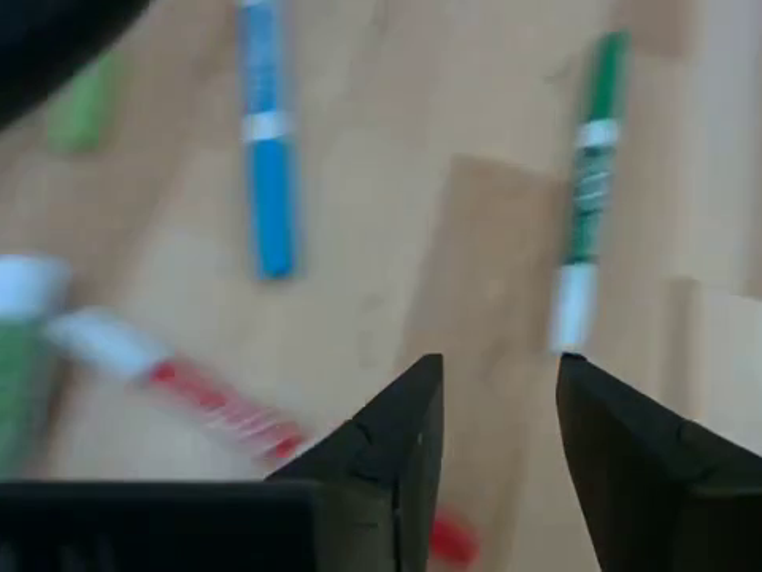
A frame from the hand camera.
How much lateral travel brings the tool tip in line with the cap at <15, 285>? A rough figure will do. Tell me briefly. 131 mm to the left, more or less.
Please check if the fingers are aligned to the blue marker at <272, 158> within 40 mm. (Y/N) N.
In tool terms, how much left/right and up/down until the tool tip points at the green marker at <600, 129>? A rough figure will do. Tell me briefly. About 44 mm to the right and 47 mm up.
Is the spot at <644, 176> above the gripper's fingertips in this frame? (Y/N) Y.
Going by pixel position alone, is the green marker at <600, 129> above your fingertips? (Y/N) Y.
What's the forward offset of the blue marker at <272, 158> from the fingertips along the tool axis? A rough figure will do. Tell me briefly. It's 80 mm.
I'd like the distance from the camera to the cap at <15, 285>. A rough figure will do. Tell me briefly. The depth is 139 mm.
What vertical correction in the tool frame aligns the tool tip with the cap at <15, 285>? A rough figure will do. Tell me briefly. Shift 9 mm up to line up.
